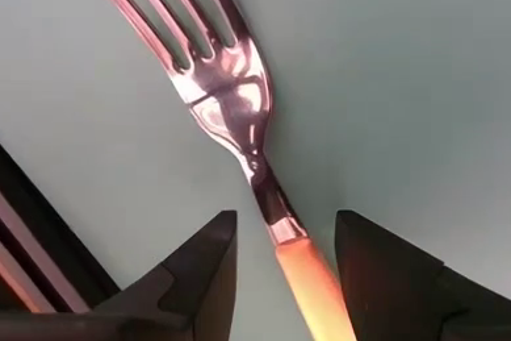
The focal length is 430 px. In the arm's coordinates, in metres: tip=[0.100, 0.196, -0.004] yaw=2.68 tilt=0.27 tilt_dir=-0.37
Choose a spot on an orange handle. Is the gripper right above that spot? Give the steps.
Orange handle: pixel (314, 295)
Going straight down, the gripper lands at: (288, 216)
Offset right in the image ≈ 0.008 m
Offset up in the image ≈ -0.023 m
Image right, in the arm's axes = (cos(yaw), sin(yaw)) = (cos(2.68), sin(2.68)) = (-0.895, 0.445)
Image up, in the arm's axes = (-sin(yaw), cos(yaw)) = (-0.445, -0.895)
Move = offset right × image right + offset up × image up = 0.008 × (-0.895, 0.445) + (-0.023) × (-0.445, -0.895) = (0.003, 0.024) m
New position = tip + move = (0.100, 0.196) + (0.003, 0.024) = (0.103, 0.220) m
Distance to move = √(0.003² + 0.024²) = 0.024 m
Lined up (within 0.02 m)? 0.024 ≥ 0.02, so no
